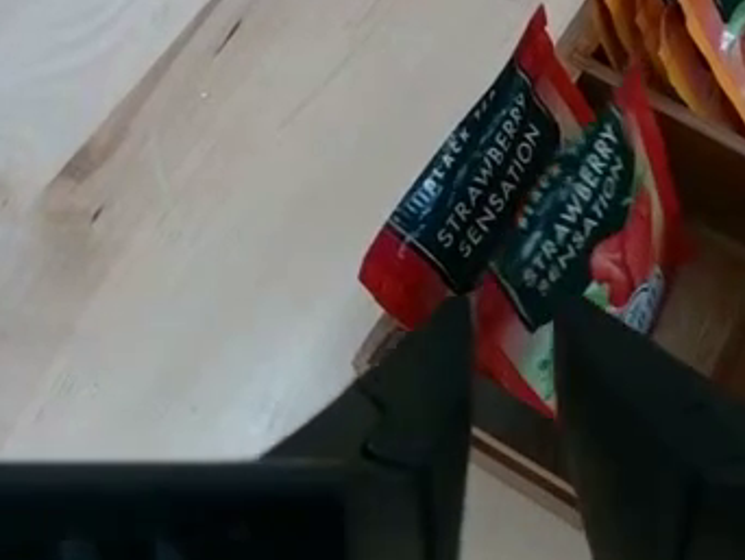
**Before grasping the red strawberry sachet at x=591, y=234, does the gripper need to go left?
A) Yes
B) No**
B) No

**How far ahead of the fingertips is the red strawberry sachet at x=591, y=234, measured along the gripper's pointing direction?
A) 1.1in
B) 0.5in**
A) 1.1in

